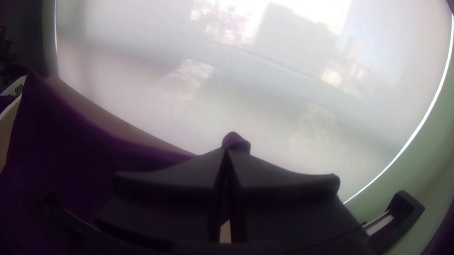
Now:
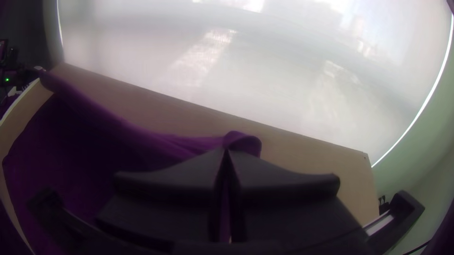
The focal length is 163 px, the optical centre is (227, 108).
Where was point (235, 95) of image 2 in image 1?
[211, 134]
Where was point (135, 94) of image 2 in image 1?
[118, 128]
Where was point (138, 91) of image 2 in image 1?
[120, 125]
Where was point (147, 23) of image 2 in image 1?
[133, 56]
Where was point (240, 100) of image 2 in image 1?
[216, 139]
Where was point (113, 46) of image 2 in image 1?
[102, 71]
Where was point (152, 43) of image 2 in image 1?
[136, 76]
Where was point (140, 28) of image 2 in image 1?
[126, 59]
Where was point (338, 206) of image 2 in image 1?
on the gripper
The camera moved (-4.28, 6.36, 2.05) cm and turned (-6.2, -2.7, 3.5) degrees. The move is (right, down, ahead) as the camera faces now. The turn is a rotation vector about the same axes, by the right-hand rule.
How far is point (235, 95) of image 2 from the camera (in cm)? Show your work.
In image 1: (211, 134)
Lens distortion: small
With the camera's turn undone = (211, 134) rotated by (6.2, 2.7, -3.5) degrees = (220, 117)
Disparity in y = 117 - 95 = 22 px
Pixels from centre = 117 - 108 = 9 px
Depth = (focal length * move down - pixels from centre * move ahead) / disparity = (163 * 6.36 - 9 * 2.05) / 22 = (1036.68 - 18.45) / 22 = 1018.23 / 22 = 46.3 cm
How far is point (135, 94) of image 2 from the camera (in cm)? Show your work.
In image 1: (118, 128)
Lens distortion: too large to triangulate
Depth: about 34.4 cm
